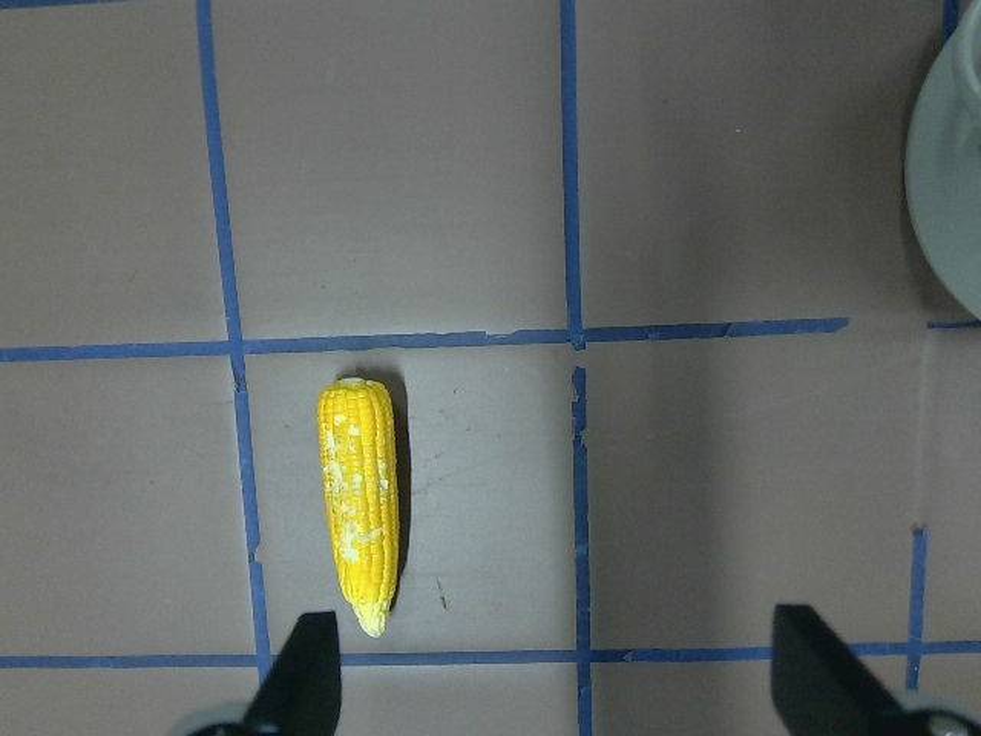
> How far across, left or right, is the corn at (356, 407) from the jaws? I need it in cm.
The left/right displacement of the corn at (356, 407) relative to the tool tip is 10.3 centimetres to the left.
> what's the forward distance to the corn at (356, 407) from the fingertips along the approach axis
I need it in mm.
Moving straight along its axis, the tool tip reaches the level of the corn at (356, 407) after 294 millimetres.
